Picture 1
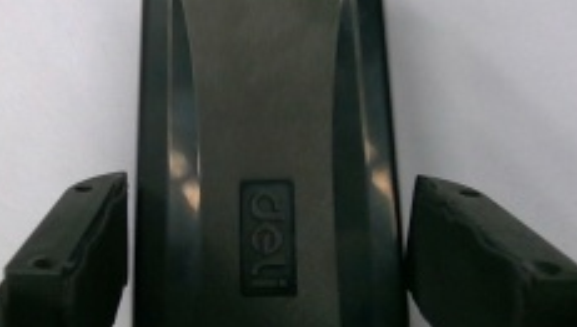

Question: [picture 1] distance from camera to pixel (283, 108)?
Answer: 8.1 centimetres

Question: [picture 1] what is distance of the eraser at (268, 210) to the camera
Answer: 7.9 centimetres

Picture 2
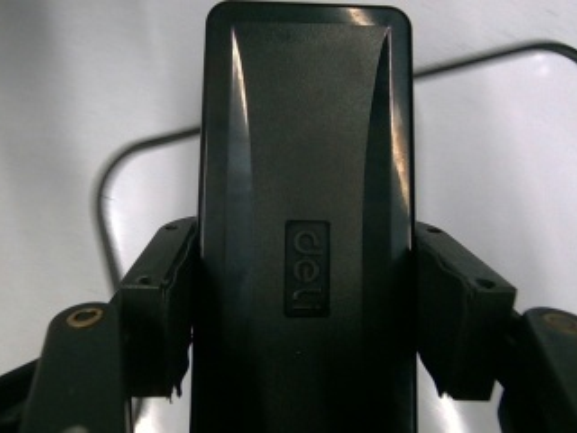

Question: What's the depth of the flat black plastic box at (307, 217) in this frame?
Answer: 7.9 centimetres

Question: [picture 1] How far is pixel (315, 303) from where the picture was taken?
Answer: 7.8 centimetres

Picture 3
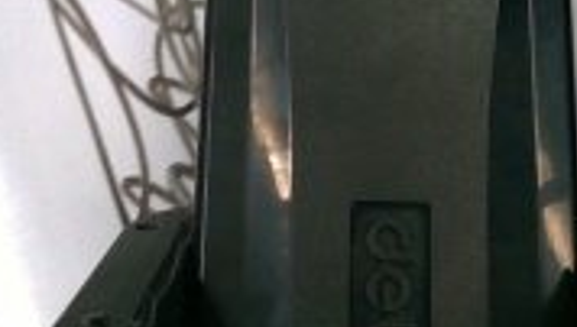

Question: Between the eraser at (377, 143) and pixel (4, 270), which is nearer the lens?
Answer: The eraser at (377, 143)

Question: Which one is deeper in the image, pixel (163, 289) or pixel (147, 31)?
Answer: Pixel (147, 31)

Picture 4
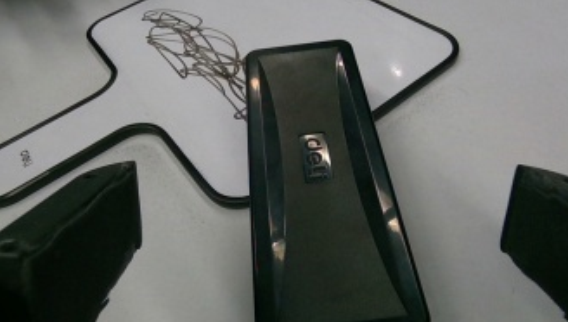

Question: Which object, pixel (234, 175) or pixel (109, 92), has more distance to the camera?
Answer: Pixel (109, 92)

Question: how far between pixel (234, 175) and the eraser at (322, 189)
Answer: 5.5 centimetres

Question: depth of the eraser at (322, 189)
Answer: 12.9 centimetres

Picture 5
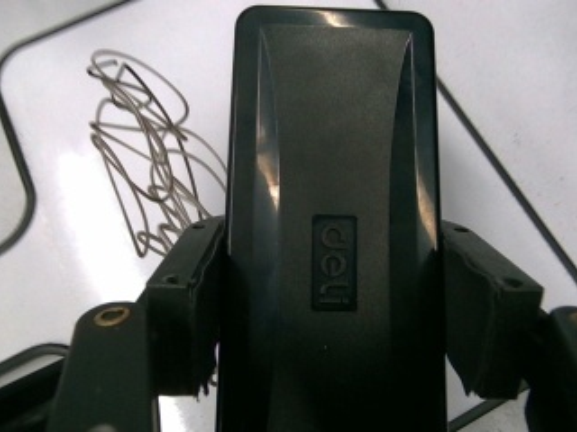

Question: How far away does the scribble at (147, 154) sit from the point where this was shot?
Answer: 14.9 centimetres

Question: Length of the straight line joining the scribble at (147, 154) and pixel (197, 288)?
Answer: 10.2 centimetres

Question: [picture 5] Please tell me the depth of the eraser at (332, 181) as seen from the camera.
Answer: 7.8 centimetres

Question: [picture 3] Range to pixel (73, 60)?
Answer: 12.3 centimetres

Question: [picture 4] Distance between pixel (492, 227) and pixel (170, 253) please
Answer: 12.7 centimetres

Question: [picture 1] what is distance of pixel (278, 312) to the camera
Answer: 7.8 centimetres

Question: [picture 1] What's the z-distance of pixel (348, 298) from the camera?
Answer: 7.9 centimetres

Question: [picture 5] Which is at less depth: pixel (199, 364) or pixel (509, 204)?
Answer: Pixel (199, 364)

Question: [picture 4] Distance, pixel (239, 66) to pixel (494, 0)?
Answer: 16.5 centimetres

